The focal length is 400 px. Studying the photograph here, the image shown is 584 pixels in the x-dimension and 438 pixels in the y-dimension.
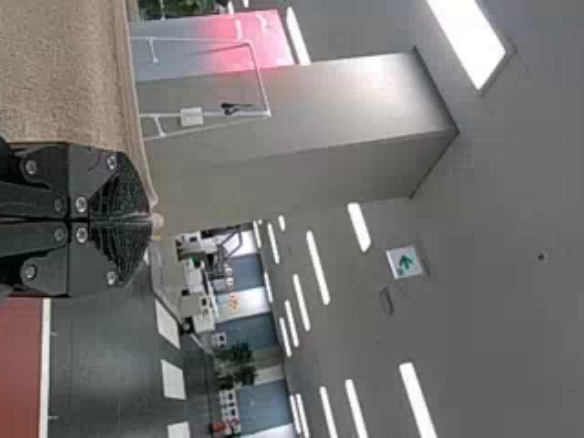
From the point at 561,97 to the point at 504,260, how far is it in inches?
34.92

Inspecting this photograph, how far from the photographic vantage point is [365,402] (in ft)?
17.102

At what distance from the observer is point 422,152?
250.3 centimetres

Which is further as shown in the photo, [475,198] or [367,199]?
[367,199]

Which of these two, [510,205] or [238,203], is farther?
[238,203]

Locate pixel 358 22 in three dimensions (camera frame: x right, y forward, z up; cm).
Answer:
(58.2, 346.8, 172.4)

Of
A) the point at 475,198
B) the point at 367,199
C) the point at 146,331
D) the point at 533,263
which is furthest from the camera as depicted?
the point at 146,331

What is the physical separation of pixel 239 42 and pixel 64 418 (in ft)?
8.811

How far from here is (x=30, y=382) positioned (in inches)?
88.96

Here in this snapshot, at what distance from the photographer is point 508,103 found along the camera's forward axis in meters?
1.956

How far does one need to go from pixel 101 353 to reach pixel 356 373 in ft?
10.909

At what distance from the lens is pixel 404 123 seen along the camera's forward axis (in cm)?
234.8

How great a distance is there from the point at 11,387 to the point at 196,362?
799.2 cm

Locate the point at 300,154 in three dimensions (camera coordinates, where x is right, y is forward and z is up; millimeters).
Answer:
(44, 2232, 365)

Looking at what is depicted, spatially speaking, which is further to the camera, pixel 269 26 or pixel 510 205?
pixel 269 26

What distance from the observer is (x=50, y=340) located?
102.06 inches

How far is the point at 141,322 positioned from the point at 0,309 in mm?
3136

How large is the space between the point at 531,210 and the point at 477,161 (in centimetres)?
44.5

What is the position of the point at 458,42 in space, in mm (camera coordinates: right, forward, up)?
(922, 2194, 976)

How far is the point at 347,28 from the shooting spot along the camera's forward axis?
3.732 metres

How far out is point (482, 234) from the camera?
7.588 ft

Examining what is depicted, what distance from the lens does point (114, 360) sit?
3.798 m

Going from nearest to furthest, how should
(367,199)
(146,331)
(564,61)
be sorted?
(564,61) → (367,199) → (146,331)
